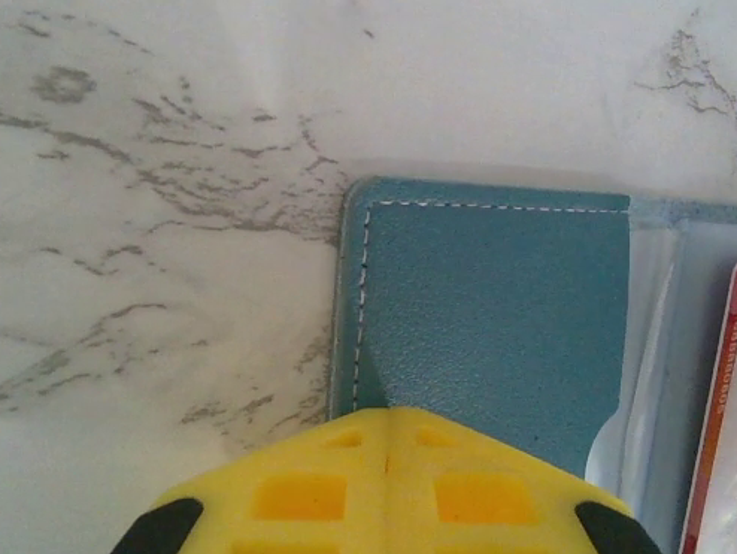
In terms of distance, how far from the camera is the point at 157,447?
78 mm

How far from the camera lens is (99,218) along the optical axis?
0.226 feet

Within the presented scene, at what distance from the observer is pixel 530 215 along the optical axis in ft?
0.328

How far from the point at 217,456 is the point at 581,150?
0.264 feet

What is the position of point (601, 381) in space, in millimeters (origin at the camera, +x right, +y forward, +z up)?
(47, 117, -21)

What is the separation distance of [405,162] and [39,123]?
4.8 centimetres

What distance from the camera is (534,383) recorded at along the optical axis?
0.352 feet

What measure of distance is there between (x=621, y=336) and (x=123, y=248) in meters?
0.095

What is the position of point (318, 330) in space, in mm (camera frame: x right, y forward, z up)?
(-7, 87, -8)

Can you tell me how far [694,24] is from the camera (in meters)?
0.114

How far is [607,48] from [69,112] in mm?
89

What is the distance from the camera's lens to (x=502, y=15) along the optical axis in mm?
91

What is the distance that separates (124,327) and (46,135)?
24mm

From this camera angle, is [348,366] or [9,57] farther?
[348,366]

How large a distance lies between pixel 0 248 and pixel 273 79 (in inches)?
1.48

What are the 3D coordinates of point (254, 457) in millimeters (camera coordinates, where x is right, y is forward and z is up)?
(-14, 74, -23)

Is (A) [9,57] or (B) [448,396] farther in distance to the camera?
(B) [448,396]

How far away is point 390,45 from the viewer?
0.082 m

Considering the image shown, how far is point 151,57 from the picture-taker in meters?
0.068

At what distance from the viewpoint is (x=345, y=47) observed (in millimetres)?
79
